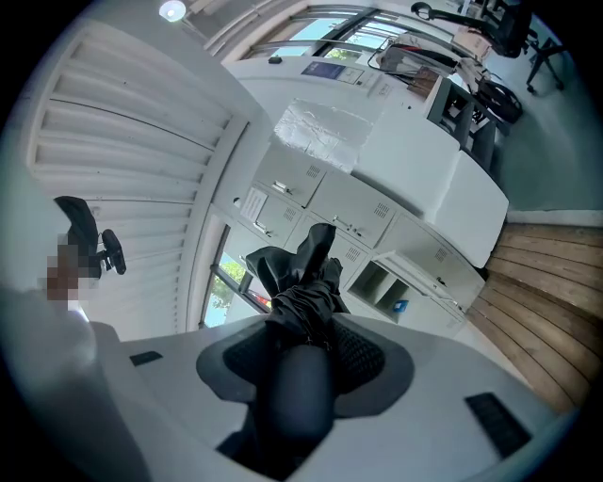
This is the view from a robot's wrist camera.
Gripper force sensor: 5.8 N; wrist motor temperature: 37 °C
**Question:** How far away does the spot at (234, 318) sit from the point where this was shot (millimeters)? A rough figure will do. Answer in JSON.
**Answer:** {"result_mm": 2281}

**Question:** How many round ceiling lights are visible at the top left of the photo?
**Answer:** There is one round ceiling light.

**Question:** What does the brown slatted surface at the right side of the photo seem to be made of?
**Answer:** Wooden planks

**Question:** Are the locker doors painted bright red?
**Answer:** No, the locker doors are a pale grey or white.

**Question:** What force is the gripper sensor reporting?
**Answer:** 5.8 N

